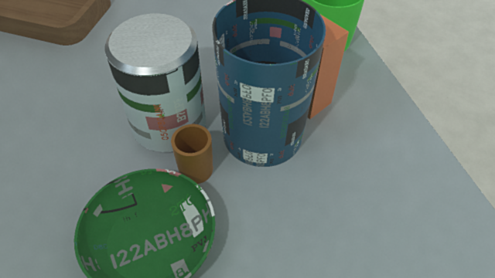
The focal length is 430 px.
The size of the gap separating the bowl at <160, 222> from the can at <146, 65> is 1.3 in.
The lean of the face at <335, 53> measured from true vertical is 0°.
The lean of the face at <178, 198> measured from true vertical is 50°.
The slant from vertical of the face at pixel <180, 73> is 0°.
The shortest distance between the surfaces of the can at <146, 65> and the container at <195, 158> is 0.3 in.
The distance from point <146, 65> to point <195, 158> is 3.4 in.
